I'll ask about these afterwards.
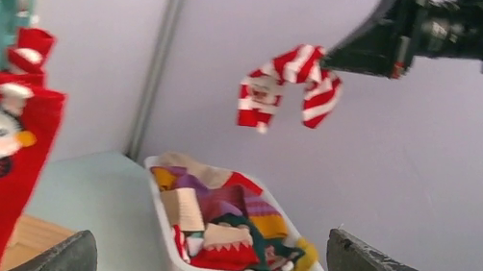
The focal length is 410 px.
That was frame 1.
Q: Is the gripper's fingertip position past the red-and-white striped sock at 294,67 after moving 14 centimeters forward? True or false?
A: false
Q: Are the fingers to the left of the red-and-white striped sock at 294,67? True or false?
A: true
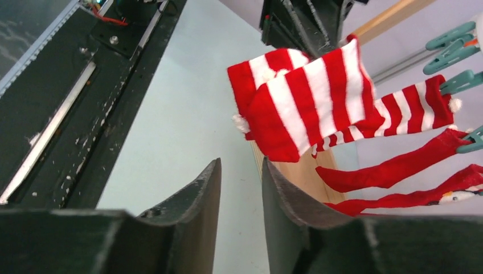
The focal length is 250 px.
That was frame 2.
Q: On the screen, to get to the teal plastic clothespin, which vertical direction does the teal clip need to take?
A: up
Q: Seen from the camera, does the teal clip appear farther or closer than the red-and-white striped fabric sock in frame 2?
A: farther
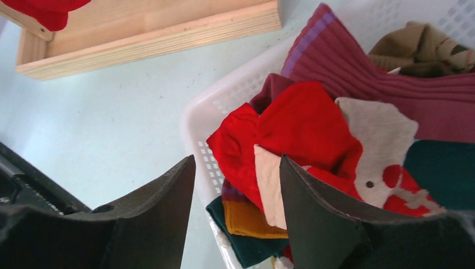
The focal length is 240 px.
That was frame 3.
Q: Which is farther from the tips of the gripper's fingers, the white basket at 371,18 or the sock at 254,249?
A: the white basket
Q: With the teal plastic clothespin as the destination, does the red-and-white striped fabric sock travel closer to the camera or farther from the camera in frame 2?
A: farther
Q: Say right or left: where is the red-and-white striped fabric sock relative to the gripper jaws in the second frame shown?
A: right
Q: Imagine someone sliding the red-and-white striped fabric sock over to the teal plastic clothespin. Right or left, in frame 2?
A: right
